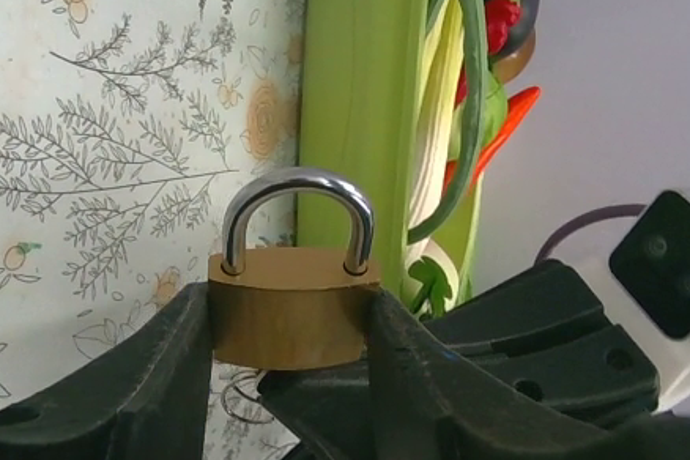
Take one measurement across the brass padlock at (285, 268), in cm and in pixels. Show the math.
True span ~ 3.8 cm
Endpoints: (208, 268), (377, 268)
Span in the image = 377 - 208 = 169 px
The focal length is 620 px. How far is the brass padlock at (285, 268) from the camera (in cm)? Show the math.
Depth = focal length * true span / span in the image = 620 * 3.8 / 169 = 13.9 cm
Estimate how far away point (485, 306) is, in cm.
20.6
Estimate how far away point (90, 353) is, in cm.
24.2
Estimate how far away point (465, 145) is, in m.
0.32
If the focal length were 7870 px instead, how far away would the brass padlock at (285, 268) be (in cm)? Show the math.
Depth = focal length * true span / span in the image = 7870 * 3.8 / 169 = 177.0 cm
